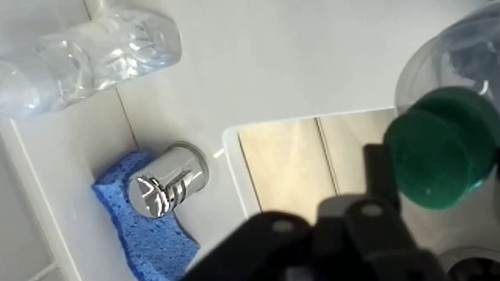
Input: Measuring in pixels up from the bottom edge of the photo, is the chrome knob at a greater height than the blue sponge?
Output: Yes
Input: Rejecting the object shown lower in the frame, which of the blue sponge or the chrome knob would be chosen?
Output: The chrome knob
